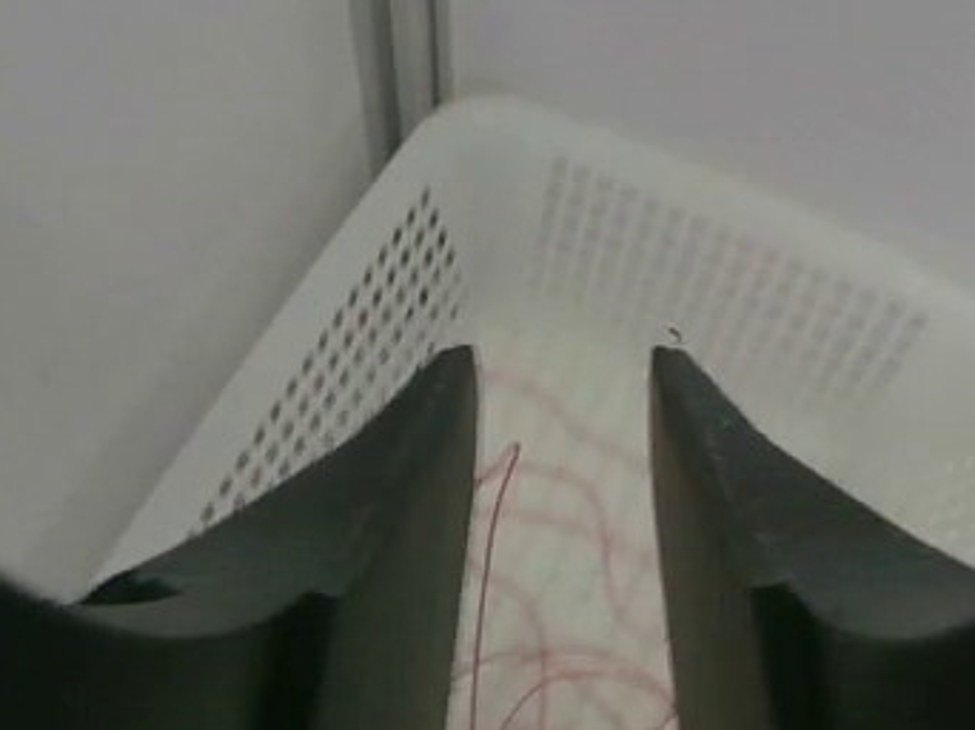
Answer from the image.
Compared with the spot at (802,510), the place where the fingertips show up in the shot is higher.
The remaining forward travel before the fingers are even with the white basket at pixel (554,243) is 23.7 cm.
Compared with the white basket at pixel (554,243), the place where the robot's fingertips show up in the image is lower.
